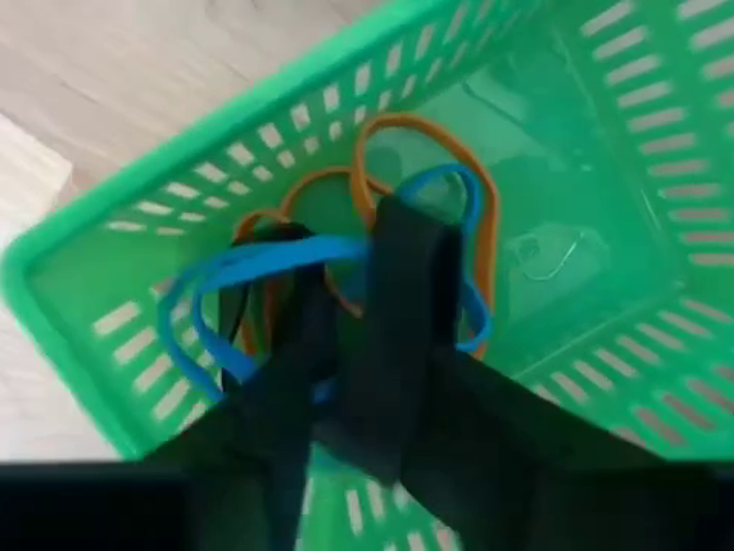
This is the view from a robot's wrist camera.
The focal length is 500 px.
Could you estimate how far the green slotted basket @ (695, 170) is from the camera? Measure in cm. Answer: Around 13.2 cm
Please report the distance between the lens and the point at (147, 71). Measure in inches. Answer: Around 5.1 in
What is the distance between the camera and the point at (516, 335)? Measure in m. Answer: Around 0.154 m
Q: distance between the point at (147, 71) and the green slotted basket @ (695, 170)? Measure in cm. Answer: Around 14.6 cm
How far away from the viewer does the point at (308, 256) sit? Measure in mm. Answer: Around 109 mm
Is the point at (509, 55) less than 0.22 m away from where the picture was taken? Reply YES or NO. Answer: YES
